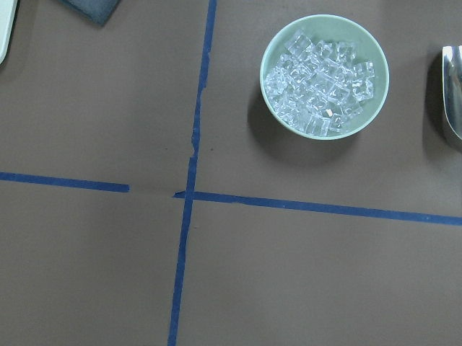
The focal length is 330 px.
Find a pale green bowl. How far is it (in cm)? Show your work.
Location: (263, 72)
Edge pixels: (260, 77), (388, 77)
Apparent size = 388 − 260 = 128 px
Physical size ≈ 13.5 cm
Distance from the camera = focal length × physical size / apparent size = 330 × 13.5 / 128 = 34.8 cm
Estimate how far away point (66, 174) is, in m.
0.399
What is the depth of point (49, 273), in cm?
39.0
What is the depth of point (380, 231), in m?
0.393
